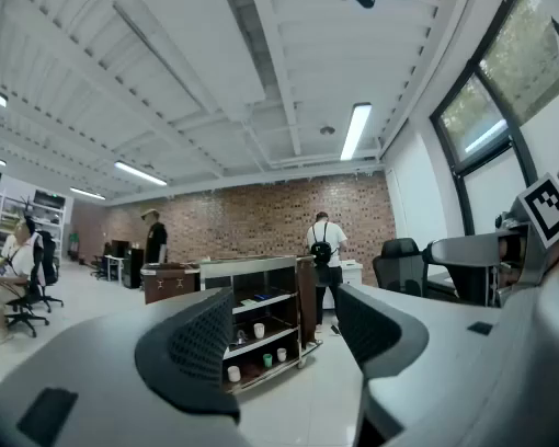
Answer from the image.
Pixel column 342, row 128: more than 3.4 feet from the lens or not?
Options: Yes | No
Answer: Yes
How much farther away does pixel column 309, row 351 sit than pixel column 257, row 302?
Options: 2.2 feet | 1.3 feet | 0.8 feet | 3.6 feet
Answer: 0.8 feet
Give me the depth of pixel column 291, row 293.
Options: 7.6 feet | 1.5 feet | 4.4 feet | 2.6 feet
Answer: 4.4 feet
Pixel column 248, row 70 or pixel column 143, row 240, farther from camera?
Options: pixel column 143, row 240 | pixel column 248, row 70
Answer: pixel column 143, row 240
